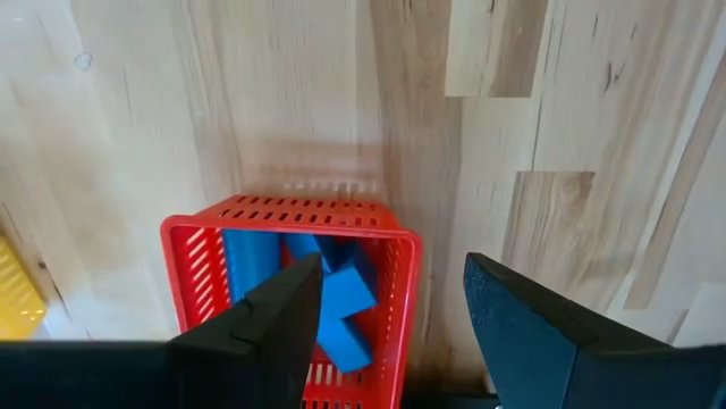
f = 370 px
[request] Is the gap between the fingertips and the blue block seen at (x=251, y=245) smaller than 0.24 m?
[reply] yes
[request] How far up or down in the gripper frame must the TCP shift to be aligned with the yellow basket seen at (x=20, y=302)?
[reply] 0.079 m down
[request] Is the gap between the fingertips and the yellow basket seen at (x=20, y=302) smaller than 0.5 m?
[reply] yes
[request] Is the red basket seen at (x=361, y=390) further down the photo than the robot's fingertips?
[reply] yes
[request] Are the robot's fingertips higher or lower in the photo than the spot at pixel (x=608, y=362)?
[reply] higher
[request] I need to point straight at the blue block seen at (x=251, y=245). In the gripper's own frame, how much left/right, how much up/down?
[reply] 0.071 m left; 0.029 m down
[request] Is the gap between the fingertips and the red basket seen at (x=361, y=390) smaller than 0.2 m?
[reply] yes
